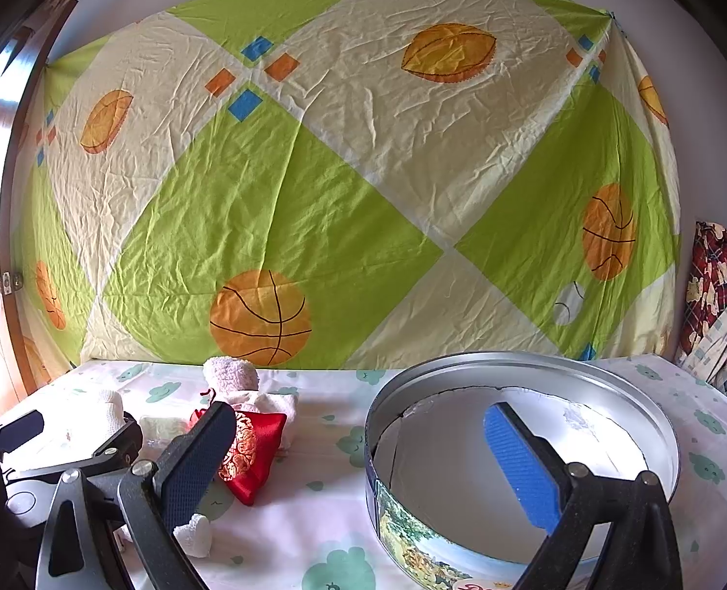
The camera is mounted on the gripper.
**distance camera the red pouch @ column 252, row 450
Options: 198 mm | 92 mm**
198 mm

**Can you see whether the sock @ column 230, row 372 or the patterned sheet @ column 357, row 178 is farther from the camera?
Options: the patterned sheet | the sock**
the patterned sheet

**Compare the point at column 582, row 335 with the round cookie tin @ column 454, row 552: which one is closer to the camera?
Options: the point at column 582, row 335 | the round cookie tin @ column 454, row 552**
the round cookie tin @ column 454, row 552

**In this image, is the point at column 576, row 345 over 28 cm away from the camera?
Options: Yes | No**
Yes

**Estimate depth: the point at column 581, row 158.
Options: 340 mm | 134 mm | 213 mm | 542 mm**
340 mm

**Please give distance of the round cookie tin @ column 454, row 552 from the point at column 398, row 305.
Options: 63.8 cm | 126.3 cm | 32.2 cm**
32.2 cm

